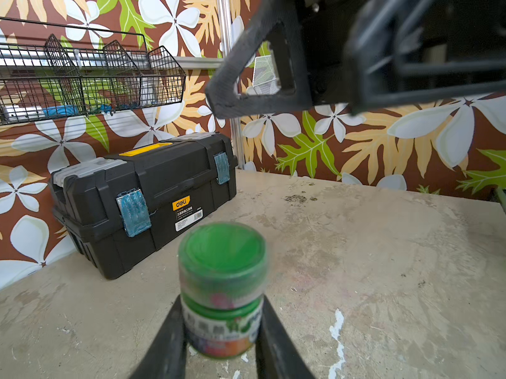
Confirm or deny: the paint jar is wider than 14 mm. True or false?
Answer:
true
